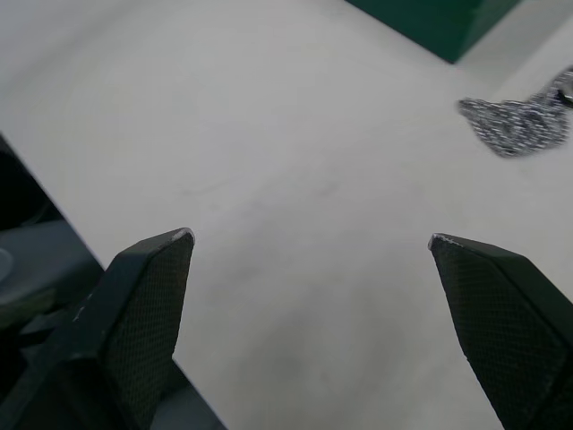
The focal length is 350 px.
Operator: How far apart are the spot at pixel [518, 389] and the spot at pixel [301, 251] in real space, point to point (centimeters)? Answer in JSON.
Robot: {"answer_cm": 8.9}
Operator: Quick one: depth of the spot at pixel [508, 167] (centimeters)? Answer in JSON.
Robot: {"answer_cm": 15.8}
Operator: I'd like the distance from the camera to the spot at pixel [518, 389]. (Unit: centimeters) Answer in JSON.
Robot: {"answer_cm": 6.5}
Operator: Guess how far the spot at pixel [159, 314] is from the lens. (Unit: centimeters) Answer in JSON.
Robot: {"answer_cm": 7.4}
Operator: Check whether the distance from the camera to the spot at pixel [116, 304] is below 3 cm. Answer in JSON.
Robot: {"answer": false}
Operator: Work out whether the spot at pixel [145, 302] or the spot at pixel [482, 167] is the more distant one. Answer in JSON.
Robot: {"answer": "spot at pixel [482, 167]"}
